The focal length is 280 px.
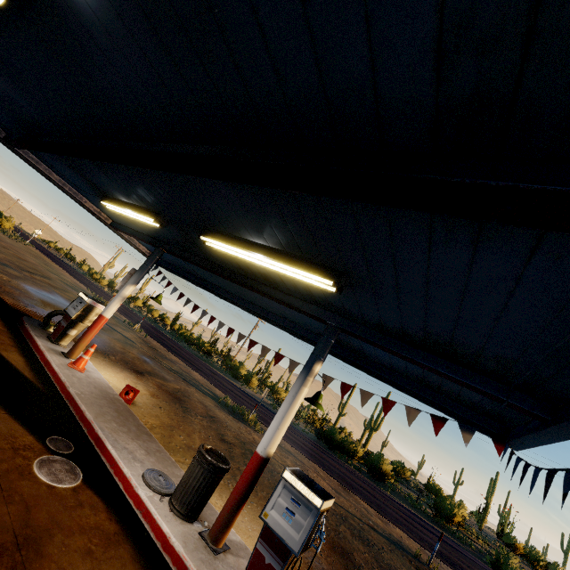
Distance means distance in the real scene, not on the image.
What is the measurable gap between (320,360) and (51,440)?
4.59m

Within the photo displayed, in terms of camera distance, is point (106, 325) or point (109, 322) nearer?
point (106, 325)

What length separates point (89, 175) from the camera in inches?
272

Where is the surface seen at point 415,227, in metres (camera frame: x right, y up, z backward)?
(1.07, 0.47, -2.35)

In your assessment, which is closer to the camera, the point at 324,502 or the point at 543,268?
the point at 543,268

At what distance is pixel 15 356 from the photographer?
6500 millimetres

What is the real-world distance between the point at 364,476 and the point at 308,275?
22.3 meters

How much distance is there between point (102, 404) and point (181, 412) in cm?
365

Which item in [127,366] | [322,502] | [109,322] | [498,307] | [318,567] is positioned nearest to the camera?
[498,307]

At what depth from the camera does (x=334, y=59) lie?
1592 mm

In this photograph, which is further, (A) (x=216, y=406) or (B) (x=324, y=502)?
(A) (x=216, y=406)

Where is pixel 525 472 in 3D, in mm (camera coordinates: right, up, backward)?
(3092, -2415, -3672)

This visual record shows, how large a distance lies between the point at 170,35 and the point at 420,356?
4846 millimetres

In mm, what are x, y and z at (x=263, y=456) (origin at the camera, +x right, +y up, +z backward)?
(-354, -2782, -4625)

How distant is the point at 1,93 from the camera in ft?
17.5

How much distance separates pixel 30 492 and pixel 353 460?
2473 cm

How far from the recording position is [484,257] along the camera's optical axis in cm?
221

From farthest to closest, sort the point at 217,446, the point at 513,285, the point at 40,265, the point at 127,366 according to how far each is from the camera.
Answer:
1. the point at 40,265
2. the point at 127,366
3. the point at 217,446
4. the point at 513,285

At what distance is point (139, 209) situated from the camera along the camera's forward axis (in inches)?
267

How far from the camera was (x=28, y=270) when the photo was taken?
19.2 m

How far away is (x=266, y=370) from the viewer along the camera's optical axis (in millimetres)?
60531

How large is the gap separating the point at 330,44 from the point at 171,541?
5648 mm

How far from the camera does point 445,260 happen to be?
2480mm
